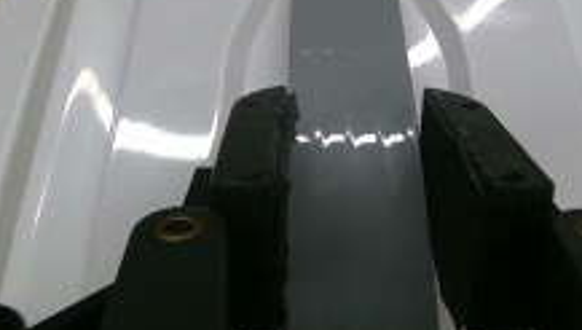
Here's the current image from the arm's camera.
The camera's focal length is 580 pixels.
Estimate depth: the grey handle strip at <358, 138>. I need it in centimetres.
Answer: 10.3 centimetres
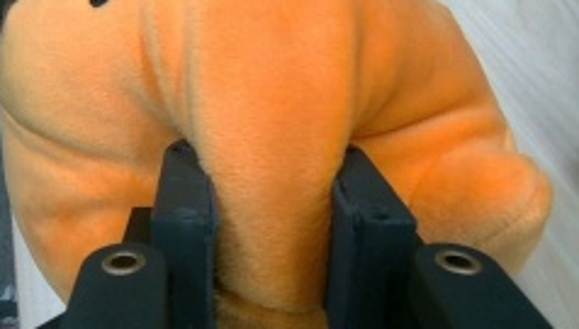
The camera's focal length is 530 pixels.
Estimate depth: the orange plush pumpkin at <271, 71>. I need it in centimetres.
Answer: 8.1 centimetres
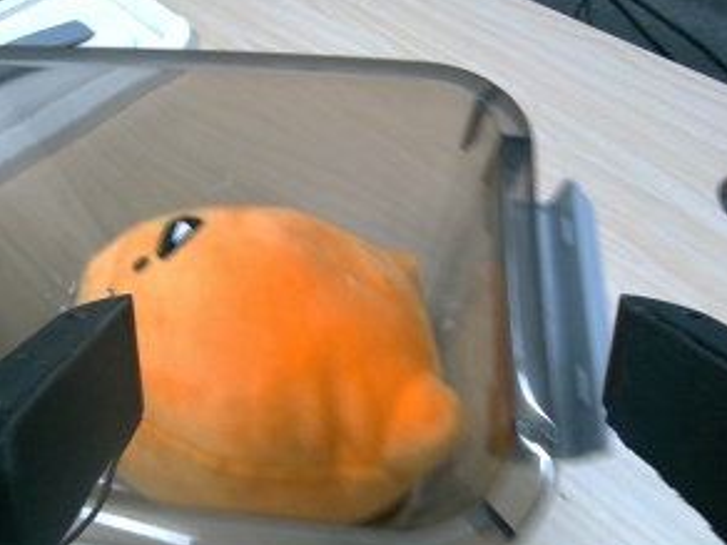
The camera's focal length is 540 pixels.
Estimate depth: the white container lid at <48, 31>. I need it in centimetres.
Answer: 39.0 centimetres
